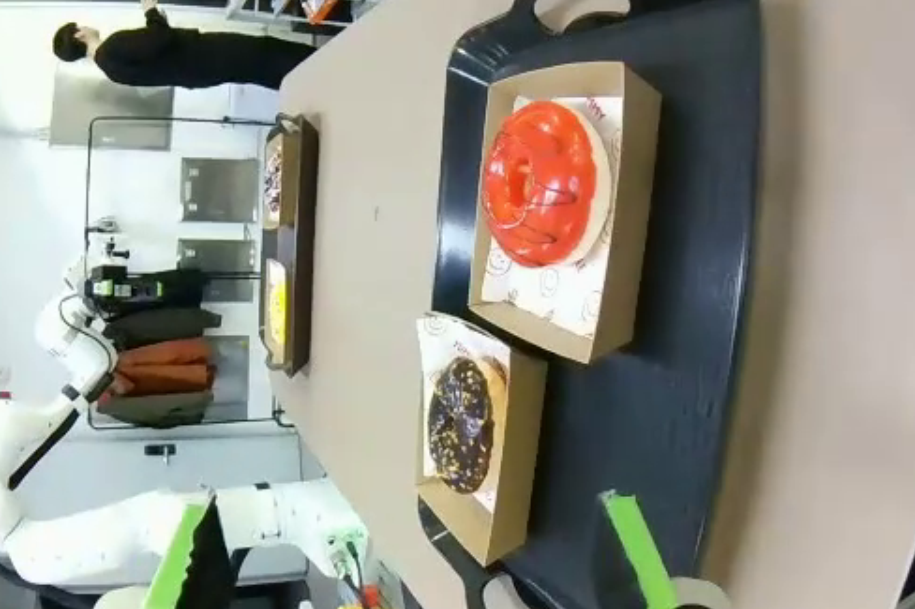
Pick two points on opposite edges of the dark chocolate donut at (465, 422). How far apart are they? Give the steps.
Physical span ~ 9.5 cm
Edges: (461, 356), (461, 493)
Span in pixels = 493 - 356 = 137 px
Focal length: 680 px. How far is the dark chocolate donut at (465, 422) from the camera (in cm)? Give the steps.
Depth = focal length * physical span / span in pixels = 680 * 9.5 / 137 = 47.2 cm
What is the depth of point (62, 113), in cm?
395.5
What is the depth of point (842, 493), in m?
0.221
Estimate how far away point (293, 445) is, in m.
4.564
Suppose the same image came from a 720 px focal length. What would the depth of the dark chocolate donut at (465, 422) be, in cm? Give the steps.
Depth = focal length * physical span / span in pixels = 720 * 9.5 / 137 = 49.9 cm
